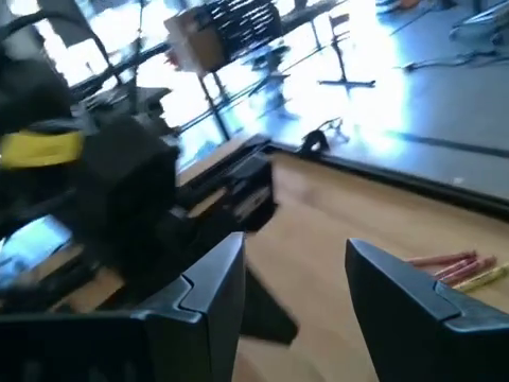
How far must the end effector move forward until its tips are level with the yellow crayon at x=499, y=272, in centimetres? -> roughly 20.5 cm
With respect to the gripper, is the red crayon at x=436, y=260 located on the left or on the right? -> right
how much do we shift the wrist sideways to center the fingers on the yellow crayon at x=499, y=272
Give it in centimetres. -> right 22.5 cm
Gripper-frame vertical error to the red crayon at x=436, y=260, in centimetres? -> down 15.6 cm
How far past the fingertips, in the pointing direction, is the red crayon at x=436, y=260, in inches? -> roughly 9.6 in
